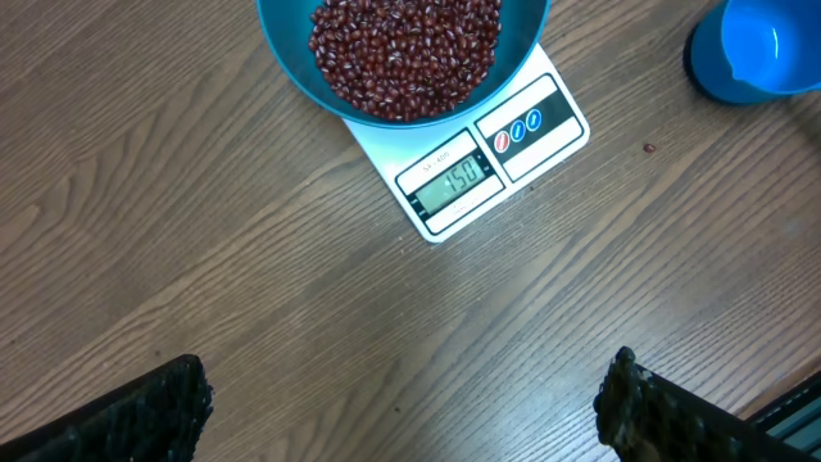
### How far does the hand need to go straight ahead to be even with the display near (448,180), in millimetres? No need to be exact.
236

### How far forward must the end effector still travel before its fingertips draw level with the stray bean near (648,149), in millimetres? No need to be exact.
256

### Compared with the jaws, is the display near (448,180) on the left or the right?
right

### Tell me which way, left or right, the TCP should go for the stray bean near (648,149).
right

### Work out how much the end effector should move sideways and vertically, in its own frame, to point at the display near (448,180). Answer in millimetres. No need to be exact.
28 right, 34 down

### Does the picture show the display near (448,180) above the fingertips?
yes

